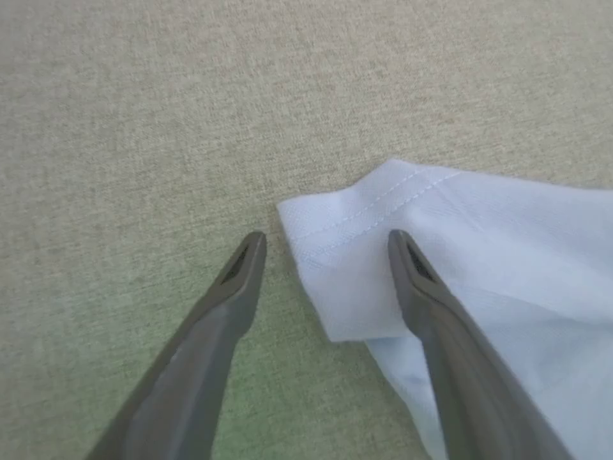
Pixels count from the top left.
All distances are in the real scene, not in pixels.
pixel (338, 39) distance from pixel (267, 193):
70 millimetres
sensor-to-pixel (338, 39) distance:
120 millimetres
camera depth of pixel (241, 149):
108 millimetres
